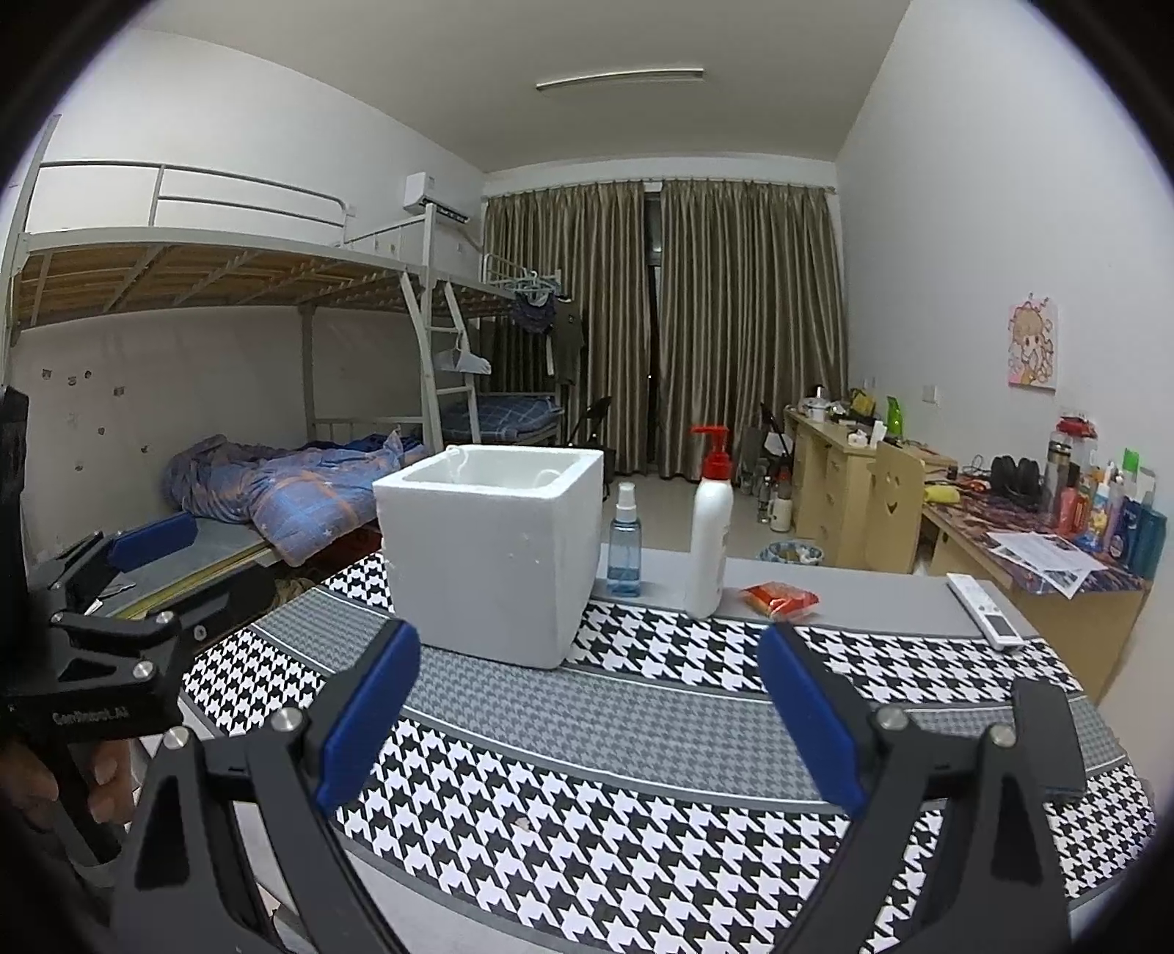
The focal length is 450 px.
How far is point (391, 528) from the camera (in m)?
0.366
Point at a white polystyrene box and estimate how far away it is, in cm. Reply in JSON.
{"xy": [491, 534], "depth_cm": 34.3}
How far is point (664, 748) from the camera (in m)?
0.285
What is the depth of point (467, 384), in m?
2.179
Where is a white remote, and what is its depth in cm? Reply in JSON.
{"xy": [960, 584], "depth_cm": 44.8}
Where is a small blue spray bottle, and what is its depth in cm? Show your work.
Pixel: (625, 528)
Edges: (623, 596), (626, 481)
Apparent span = sqrt((626 - 623)**2 + (596 - 481)**2) = 115 px
Real span ~ 13.2 cm
Depth = focal length * real span / apparent span = 450 * 13.2 / 115 = 51.7 cm
